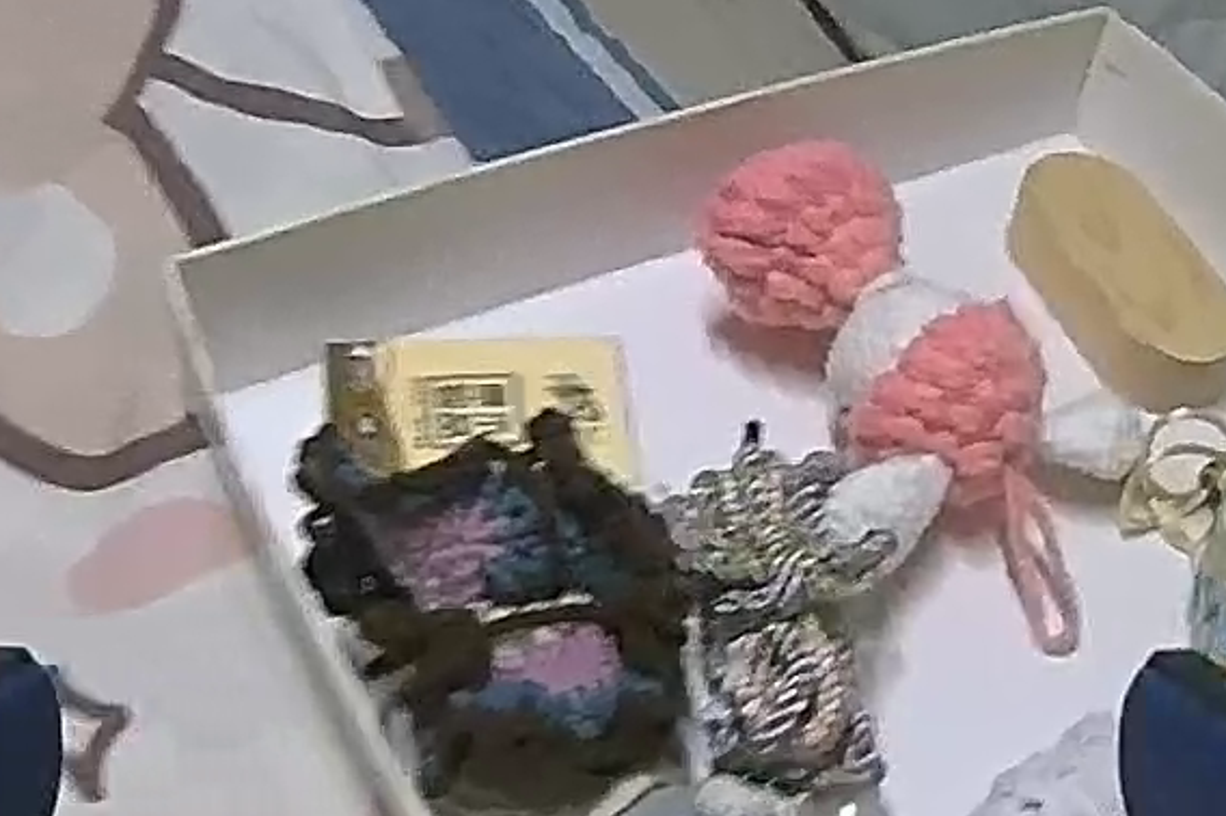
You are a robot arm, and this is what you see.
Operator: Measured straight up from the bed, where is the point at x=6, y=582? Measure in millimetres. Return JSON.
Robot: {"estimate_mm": 0}
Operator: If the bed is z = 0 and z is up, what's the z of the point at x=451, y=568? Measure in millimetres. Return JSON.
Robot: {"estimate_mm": 66}
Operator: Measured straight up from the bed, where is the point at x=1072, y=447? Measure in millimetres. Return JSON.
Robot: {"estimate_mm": 32}
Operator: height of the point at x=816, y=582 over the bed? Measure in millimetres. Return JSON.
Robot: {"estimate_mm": 54}
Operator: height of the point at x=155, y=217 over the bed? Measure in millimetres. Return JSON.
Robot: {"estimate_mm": 0}
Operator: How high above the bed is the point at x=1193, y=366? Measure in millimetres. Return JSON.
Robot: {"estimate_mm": 31}
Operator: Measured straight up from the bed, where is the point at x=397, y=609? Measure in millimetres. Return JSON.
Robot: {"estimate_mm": 62}
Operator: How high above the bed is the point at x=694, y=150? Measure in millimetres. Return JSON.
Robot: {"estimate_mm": 36}
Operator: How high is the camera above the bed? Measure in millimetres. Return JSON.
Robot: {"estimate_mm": 320}
